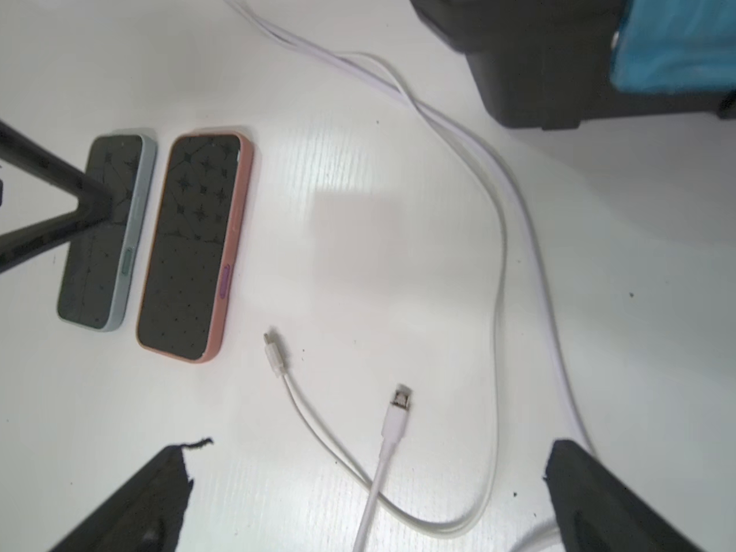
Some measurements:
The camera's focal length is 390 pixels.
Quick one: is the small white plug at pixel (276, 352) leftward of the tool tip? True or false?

True.

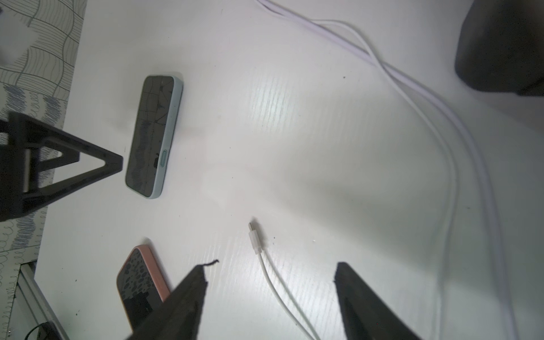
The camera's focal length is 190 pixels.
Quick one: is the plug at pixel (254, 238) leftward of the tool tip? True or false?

True.

